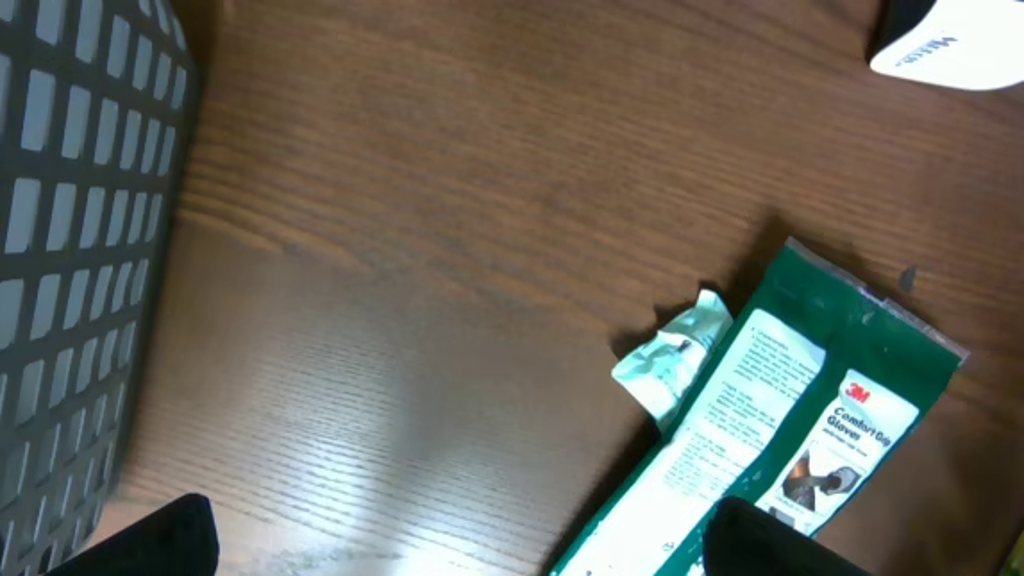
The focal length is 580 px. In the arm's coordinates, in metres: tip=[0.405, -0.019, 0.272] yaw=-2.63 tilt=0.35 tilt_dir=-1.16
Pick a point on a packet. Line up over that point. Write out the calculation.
Packet: pixel (656, 372)
Going straight down, the gripper lands at: (438, 326)
Offset right in the picture ≈ 0.135 m
Offset up in the picture ≈ -0.025 m
Picture right, in the arm's axes = (cos(yaw), sin(yaw)) = (cos(-2.63), sin(-2.63)) = (-0.872, -0.490)
Picture up, in the arm's axes = (-sin(yaw), cos(yaw)) = (0.490, -0.872)
Move = offset right · picture right + offset up · picture up = 0.135 · (-0.872, -0.490) + (-0.025) · (0.490, -0.872) = (-0.130, -0.044) m
New position = tip + move = (0.405, -0.019) + (-0.130, -0.044) = (0.275, -0.063) m
Length of the move = √((-0.130)² + (-0.044)²) = 0.137 m
Lined up already (within 0.02 m)? 0.137 ≥ 0.02, so no
